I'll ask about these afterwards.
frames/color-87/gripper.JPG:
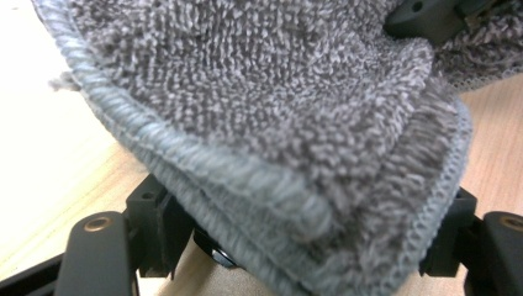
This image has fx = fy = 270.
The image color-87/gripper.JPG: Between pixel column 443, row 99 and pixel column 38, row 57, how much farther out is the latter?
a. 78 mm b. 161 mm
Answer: a. 78 mm
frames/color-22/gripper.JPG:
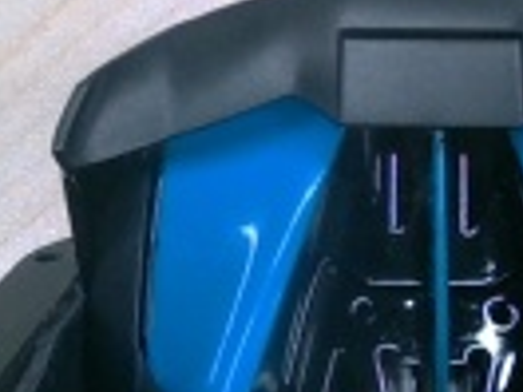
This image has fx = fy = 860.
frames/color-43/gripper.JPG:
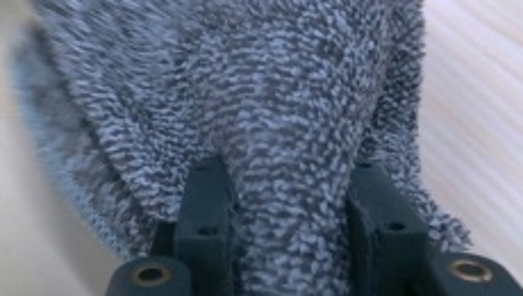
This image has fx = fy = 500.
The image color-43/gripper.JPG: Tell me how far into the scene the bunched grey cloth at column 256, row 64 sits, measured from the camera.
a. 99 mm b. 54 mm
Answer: a. 99 mm
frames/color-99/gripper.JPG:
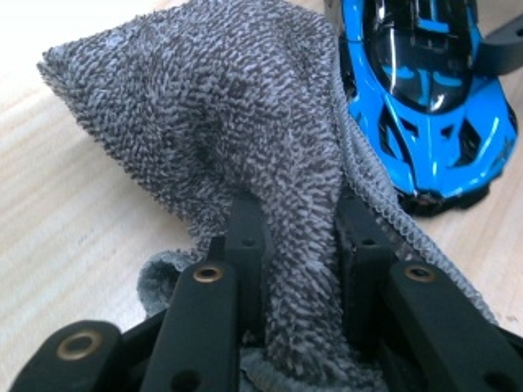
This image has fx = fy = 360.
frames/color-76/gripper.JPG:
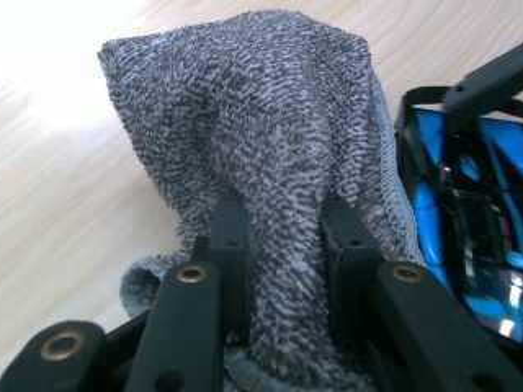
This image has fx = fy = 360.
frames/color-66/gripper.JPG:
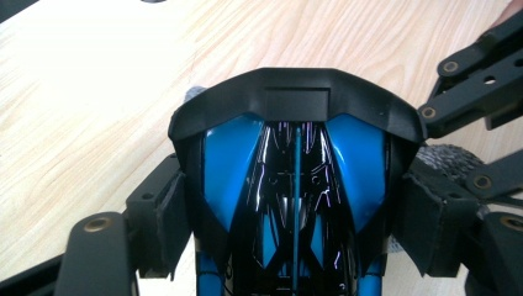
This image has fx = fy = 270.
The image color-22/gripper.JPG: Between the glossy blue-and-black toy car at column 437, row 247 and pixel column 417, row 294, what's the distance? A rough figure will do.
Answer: 4 mm
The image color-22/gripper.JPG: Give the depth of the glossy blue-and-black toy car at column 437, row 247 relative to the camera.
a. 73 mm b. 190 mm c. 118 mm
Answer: a. 73 mm
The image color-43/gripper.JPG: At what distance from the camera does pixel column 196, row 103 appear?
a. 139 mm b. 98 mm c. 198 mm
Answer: b. 98 mm
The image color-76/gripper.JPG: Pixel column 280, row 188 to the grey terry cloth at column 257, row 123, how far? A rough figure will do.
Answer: 17 mm
